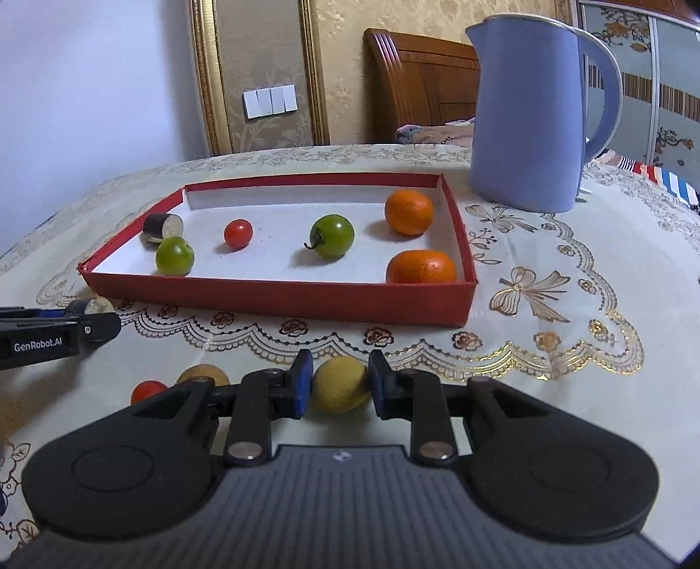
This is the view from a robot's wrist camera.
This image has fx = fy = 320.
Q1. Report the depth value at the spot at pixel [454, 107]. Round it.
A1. 124cm

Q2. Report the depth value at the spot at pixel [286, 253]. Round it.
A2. 28cm

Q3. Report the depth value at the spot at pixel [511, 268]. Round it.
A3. 24cm

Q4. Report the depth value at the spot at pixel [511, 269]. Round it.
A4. 23cm

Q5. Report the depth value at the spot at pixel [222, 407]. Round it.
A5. 9cm

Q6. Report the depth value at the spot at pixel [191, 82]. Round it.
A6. 83cm

